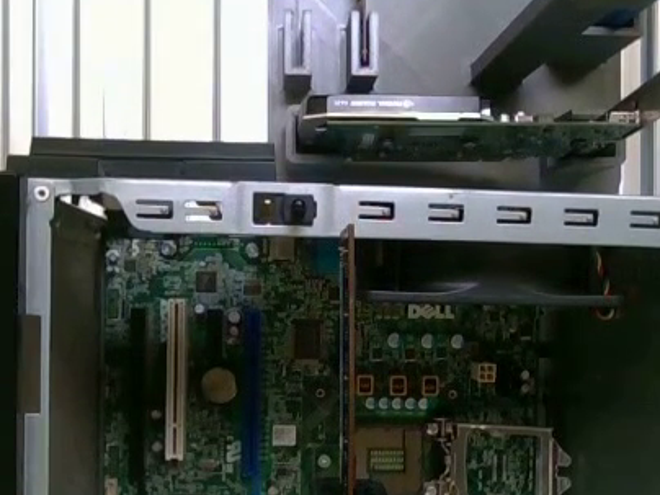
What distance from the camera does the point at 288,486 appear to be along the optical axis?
0.35m

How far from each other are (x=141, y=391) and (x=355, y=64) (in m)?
0.21

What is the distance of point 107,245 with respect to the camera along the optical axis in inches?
13.71

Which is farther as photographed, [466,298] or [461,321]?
[461,321]

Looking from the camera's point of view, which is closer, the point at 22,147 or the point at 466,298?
the point at 466,298

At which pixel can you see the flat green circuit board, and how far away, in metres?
(286, 392), 0.352 metres

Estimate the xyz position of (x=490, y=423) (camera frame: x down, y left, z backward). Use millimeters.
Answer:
(99, -90, -359)

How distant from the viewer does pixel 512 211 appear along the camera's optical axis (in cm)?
20.8

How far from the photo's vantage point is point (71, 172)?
0.679 ft

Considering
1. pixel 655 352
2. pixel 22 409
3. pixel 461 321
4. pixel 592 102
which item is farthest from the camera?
pixel 592 102

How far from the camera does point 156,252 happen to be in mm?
350

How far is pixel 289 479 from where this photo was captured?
13.74 inches

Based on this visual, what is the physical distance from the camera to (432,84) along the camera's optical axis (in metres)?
0.38

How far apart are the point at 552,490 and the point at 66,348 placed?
260mm

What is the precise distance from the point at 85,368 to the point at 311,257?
0.434 feet

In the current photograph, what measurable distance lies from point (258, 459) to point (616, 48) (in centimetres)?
30.1

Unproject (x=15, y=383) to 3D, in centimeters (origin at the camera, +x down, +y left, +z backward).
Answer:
(4.2, 9.7, -19.2)

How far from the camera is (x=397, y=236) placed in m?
0.20
